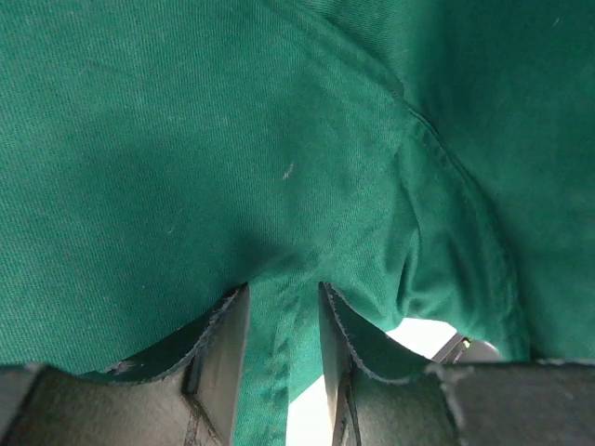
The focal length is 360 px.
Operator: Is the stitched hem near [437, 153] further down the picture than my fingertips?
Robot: no
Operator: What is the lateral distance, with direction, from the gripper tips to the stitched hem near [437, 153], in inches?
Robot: right by 2.9 inches
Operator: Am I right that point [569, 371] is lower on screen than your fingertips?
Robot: yes
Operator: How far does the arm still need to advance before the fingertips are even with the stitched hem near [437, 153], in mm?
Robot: 64 millimeters
